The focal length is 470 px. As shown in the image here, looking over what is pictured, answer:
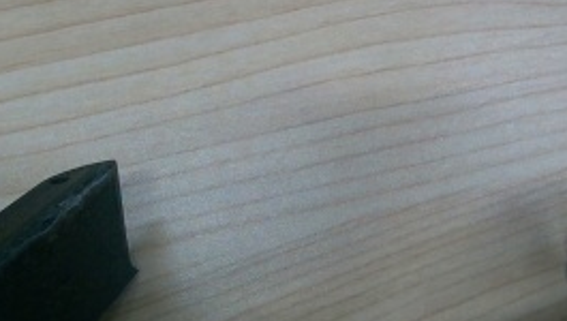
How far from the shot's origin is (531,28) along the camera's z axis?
147mm

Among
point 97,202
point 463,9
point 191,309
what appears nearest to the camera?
point 97,202

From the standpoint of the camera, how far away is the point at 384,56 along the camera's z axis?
0.470 feet

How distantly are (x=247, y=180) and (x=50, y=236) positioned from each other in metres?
0.064

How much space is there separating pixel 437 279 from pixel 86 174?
9.0 centimetres

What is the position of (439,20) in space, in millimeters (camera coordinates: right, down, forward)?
(51, -45, 148)

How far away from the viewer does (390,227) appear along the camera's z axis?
0.414 feet

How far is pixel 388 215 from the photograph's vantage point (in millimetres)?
127

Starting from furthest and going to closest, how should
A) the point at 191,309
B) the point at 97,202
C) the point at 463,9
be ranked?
the point at 463,9, the point at 191,309, the point at 97,202

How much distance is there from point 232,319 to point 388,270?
0.043 metres

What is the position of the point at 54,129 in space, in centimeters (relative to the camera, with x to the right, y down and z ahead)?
(-6.5, -0.9, 13.5)

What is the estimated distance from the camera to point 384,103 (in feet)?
0.453

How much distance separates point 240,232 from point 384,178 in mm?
43

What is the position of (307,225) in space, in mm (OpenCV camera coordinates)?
(7, 18, 126)

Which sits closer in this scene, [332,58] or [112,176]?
[112,176]

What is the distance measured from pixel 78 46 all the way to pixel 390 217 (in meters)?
0.107

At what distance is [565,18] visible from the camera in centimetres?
14.9

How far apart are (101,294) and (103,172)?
2.2 centimetres

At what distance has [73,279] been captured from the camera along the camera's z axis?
7.7 cm

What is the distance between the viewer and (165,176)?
0.131m

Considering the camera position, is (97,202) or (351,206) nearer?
(97,202)

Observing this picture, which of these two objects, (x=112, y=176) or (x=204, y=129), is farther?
(x=204, y=129)

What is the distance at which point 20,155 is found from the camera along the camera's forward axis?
13.3 cm
